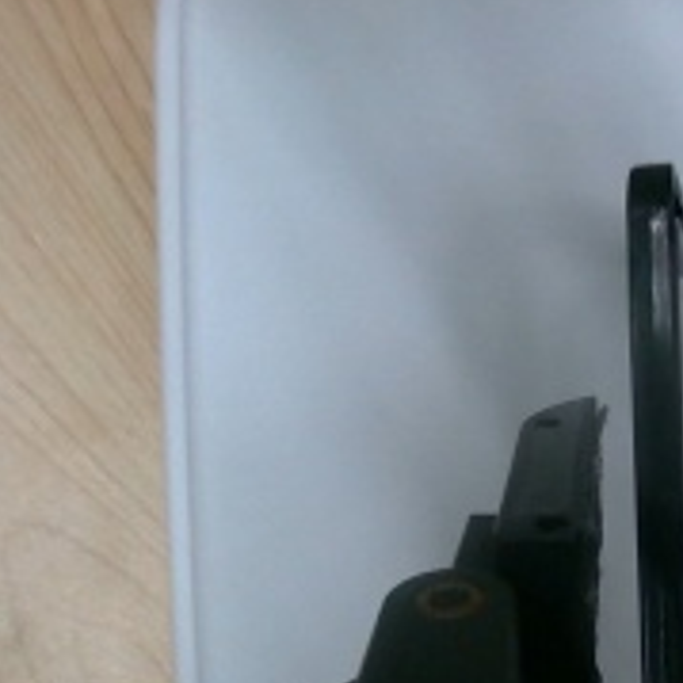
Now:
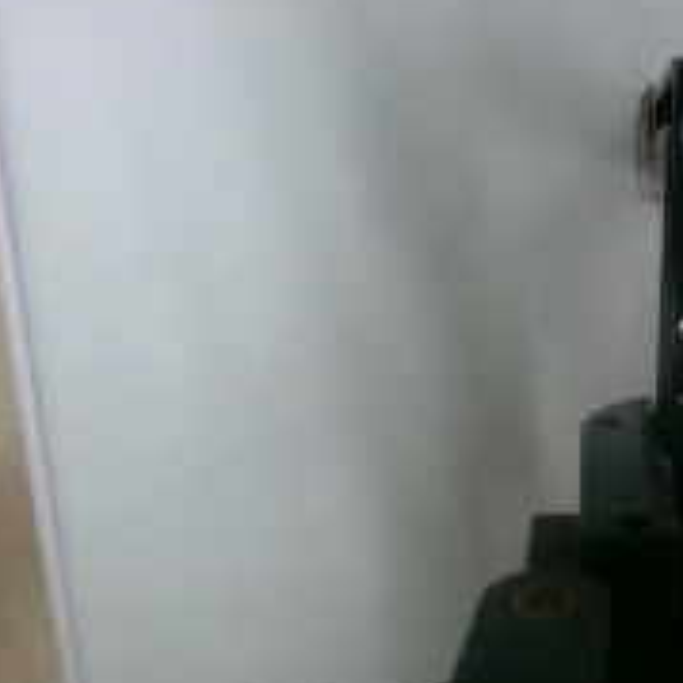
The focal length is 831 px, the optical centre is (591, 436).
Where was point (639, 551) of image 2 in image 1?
on the gripper
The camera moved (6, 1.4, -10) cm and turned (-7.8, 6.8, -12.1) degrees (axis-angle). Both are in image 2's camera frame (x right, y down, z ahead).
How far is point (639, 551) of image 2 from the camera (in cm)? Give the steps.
In image 1: it moves with the camera, so can't triangulate
Depth ≈ 7.9 cm
